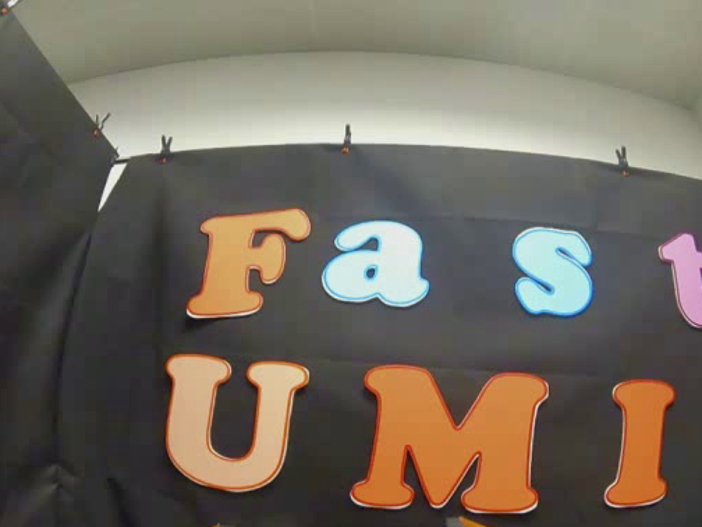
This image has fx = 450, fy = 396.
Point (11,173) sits 745 mm from the camera.
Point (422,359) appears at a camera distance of 769 mm.
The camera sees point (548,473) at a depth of 623 mm.
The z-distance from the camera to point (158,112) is 2175 mm.
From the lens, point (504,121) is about 1924 mm away.
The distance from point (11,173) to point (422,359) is 963 mm.
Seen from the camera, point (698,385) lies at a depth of 631 mm.
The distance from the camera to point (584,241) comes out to 833 mm.
